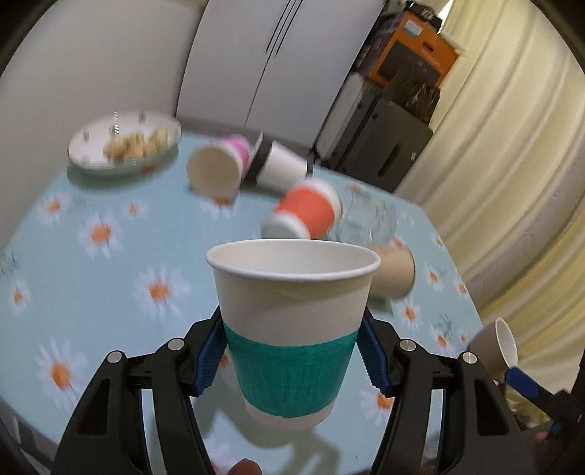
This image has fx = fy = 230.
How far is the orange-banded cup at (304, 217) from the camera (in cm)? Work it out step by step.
Actual span ~ 6.3 cm
Edge pixels: (283, 198), (324, 235)
Span in pixels = sqrt((324 - 283)**2 + (235 - 198)**2) = 55 px
Distance from the camera = focal length * actual span / span in pixels = 230 * 6.3 / 55 = 26.3 cm
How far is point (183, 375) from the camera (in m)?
0.062
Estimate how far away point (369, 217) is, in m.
0.297
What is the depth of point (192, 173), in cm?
25.8
